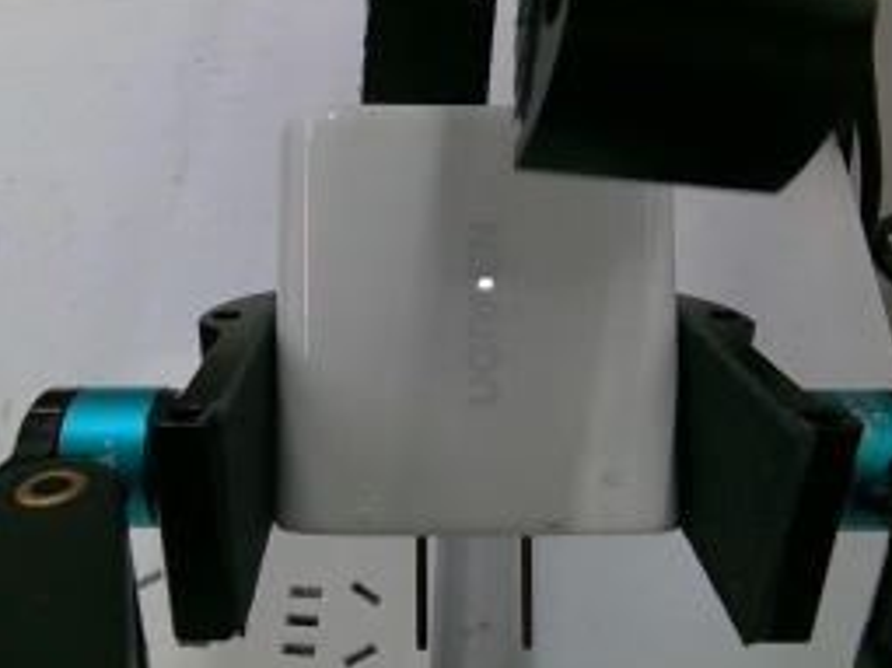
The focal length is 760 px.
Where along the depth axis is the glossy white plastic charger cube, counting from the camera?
7.8 cm
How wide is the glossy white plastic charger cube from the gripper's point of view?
4.1 cm
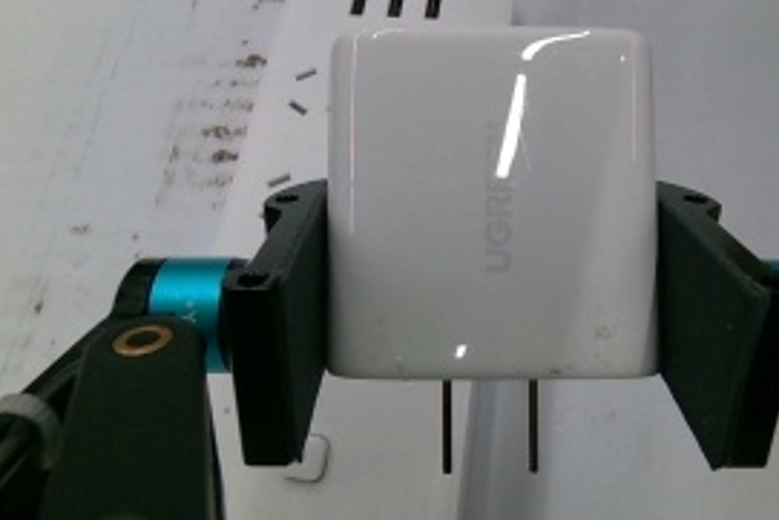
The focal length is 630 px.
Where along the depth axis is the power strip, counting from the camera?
16.2 cm
